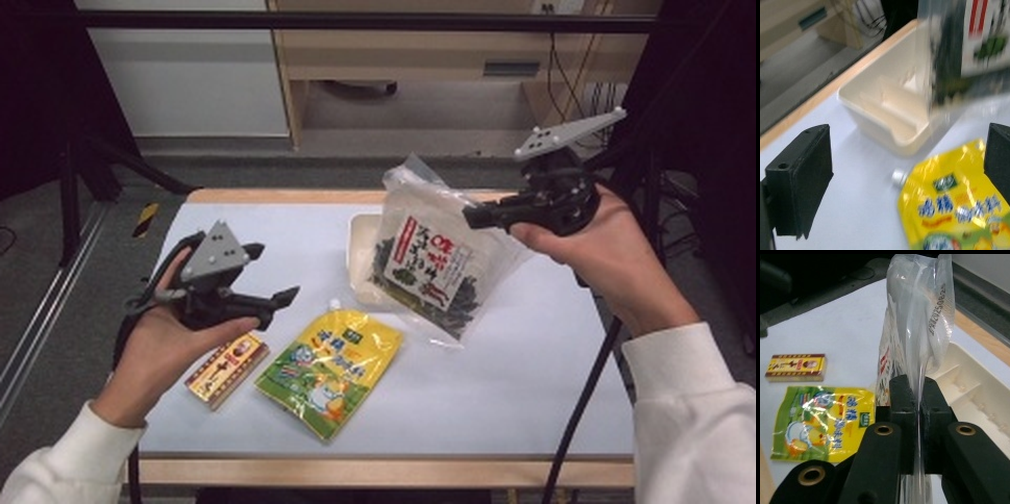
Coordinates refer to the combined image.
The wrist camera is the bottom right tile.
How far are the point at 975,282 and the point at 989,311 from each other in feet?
0.928

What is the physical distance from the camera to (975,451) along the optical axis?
0.060 metres

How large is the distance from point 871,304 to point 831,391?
29.7 cm

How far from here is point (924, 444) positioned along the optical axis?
3.15 inches

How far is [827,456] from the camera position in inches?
15.33

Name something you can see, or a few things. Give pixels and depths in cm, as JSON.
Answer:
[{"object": "tray", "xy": [1004, 421], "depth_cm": 37.8}, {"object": "box", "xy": [797, 366], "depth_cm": 48.4}]

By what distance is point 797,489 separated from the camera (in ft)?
0.166

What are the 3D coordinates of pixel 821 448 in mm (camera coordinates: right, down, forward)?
(-111, 121, 396)

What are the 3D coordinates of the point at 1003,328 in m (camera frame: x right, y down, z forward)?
(0.733, -0.313, 1.377)

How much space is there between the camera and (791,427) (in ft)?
1.310

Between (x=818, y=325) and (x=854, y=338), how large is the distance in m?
0.112

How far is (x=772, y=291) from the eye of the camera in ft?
4.899

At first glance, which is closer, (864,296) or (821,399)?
(821,399)

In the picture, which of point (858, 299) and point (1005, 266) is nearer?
point (858, 299)

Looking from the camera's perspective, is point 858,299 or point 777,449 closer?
point 777,449

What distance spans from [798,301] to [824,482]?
180.7 centimetres

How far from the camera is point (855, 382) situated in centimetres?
47.9

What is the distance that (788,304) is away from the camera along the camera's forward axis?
5.525 feet
